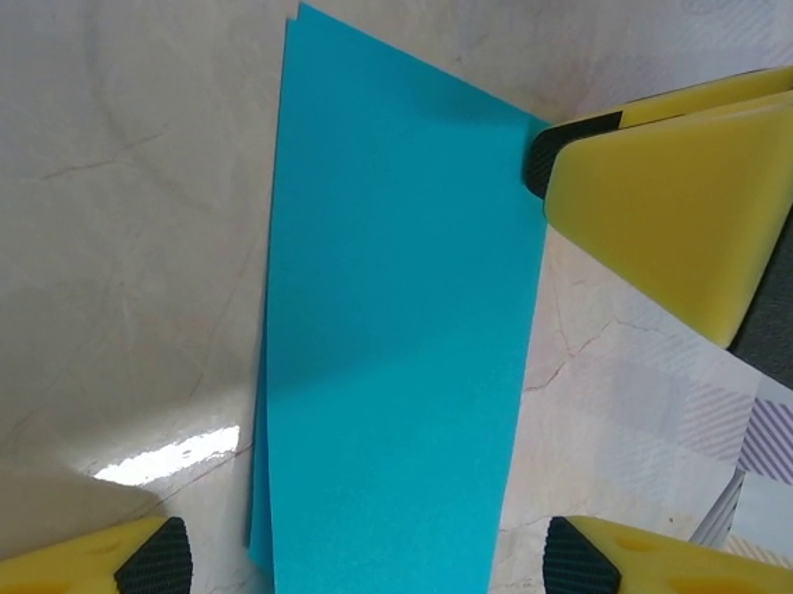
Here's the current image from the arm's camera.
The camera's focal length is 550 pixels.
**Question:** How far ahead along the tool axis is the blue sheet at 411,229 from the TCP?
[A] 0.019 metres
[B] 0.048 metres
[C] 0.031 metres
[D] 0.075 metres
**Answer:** B

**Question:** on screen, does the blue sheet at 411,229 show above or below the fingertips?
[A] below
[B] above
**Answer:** B

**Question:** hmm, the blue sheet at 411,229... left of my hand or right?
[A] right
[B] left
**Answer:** A

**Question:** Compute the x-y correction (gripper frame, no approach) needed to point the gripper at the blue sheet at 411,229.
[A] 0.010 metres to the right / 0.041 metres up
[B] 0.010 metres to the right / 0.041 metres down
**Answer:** A

